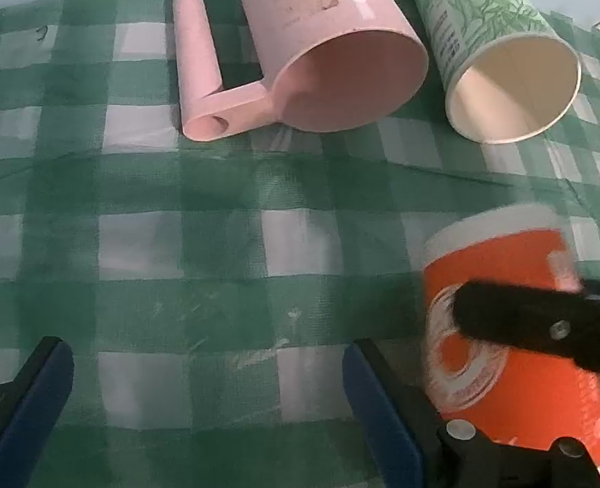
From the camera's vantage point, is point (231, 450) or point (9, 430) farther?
point (231, 450)

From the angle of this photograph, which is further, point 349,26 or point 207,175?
point 207,175

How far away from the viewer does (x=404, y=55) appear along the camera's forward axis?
0.582 feet

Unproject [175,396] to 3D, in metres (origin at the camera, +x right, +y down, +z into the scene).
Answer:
(-0.046, 0.060, 0.152)

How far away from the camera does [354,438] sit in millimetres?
167

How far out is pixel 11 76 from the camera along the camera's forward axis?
17.2 centimetres

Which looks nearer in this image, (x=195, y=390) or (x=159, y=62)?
(x=195, y=390)

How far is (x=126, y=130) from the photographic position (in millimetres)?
181

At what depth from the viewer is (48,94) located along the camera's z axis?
0.574ft

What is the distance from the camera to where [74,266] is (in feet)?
0.51

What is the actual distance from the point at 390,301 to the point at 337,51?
0.12m

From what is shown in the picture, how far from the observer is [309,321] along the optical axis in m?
0.18

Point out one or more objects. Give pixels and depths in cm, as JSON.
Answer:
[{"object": "green checked tablecloth", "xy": [70, 246], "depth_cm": 15.8}, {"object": "pink mug", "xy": [320, 17], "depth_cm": 14.6}, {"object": "green patterned paper cup", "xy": [493, 38], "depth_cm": 17.2}]

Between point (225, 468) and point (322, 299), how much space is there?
0.264 feet

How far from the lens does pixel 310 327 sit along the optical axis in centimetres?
17.6

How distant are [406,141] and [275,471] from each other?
17.2 centimetres

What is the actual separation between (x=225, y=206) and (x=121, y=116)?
0.07m

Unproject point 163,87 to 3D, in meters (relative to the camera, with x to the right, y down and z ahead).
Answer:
(-0.065, -0.078, 0.193)
